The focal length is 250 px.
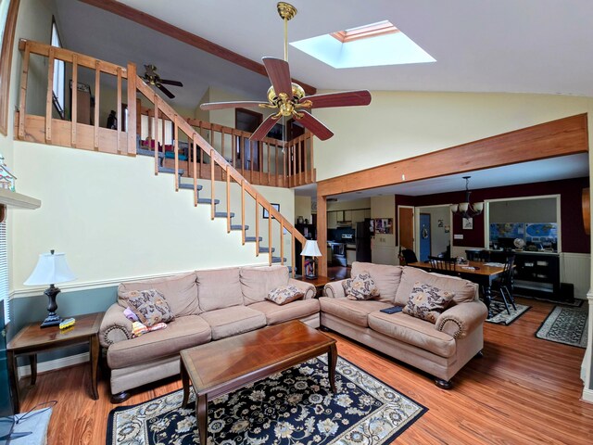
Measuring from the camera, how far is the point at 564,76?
5.85 feet

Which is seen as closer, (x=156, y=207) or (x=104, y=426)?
(x=104, y=426)

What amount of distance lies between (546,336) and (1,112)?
639 cm

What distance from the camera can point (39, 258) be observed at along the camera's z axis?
7.89 feet

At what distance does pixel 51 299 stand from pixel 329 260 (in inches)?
322

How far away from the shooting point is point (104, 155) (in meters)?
2.96

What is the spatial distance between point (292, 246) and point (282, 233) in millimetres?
302

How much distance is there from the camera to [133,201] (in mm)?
3107

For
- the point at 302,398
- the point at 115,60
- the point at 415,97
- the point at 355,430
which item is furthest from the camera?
the point at 115,60

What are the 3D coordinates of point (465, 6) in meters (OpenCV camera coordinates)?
(0.98, -1.25, 1.45)

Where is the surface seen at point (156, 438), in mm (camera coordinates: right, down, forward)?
(-988, 1516, 1757)

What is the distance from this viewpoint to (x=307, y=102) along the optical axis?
2158mm

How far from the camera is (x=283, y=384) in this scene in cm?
234

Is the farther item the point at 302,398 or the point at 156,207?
the point at 156,207

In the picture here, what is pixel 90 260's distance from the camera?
9.29 ft

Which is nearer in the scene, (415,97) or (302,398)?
(302,398)

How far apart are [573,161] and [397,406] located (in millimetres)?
4124

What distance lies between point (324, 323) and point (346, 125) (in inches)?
134

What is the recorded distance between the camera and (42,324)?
2.28 meters

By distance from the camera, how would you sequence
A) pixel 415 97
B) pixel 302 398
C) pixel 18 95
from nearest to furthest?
1. pixel 302 398
2. pixel 18 95
3. pixel 415 97

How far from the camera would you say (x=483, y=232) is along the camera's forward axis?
244 inches

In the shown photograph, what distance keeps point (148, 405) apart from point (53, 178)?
2495 millimetres

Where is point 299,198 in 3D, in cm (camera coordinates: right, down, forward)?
(10, -73, 775)
